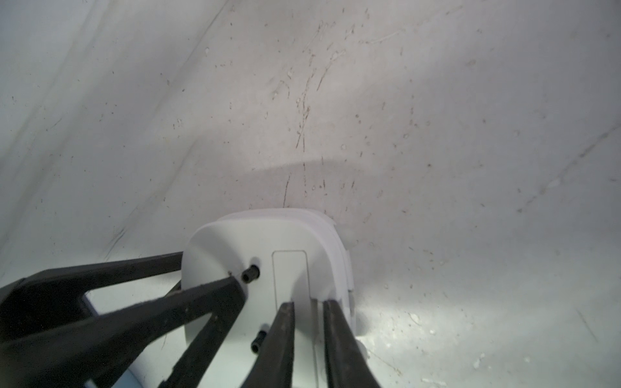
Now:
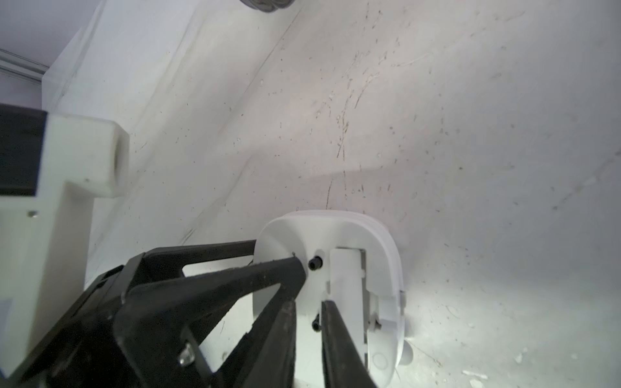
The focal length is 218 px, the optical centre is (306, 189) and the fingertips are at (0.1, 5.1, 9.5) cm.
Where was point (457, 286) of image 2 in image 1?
[420, 292]
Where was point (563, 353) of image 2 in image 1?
[517, 357]
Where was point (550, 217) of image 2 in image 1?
[515, 220]
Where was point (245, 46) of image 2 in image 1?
[186, 3]
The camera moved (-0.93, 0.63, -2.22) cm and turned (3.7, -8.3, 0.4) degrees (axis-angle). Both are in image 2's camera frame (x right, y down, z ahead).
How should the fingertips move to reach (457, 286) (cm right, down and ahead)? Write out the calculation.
In image 1: (420, 292)
Lens distortion: small
Without the rotation = (420, 292) rotated by (-3.7, 8.3, -0.4) degrees = (470, 320)
Disparity in y = 320 - 286 = 34 px
Pixels from centre = 320 - 189 = 131 px
Depth = (focal length * move down - pixels from centre * move ahead) / disparity = (218 * 0.63 - 131 * (-2.22)) / 34 = (137.34 - (-290.82)) / 34 = 428.16 / 34 = 12.6 cm
Right of the camera ≈ 8.8 cm
Down from the camera ≈ 5.2 cm
Offset = (right, down, depth) - fingertips = (8.8, 5.2, 12.6) - (0.1, 5.1, 9.5) = (8.7, 0.1, 3.1) cm
Between the fingers? no
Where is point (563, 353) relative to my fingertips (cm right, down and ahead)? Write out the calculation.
In image 1: (517, 357)
Lens distortion: small
Without the rotation = (517, 357) rotated by (-3.7, 8.3, -0.4) degrees = (608, 413)
Disparity in y = 413 - 353 = 60 px
Pixels from centre = 413 - 189 = 224 px
Depth = (focal length * move down - pixels from centre * move ahead) / disparity = (218 * 0.63 - 224 * (-2.22)) / 60 = (137.34 - (-497.28)) / 60 = 634.62 / 60 = 10.6 cm
Right of the camera ≈ 12.5 cm
Down from the camera ≈ 7.5 cm
Offset = (right, down, depth) - fingertips = (12.5, 7.5, 10.6) - (0.1, 5.1, 9.5) = (12.4, 2.4, 1.1) cm
Between the fingers? no
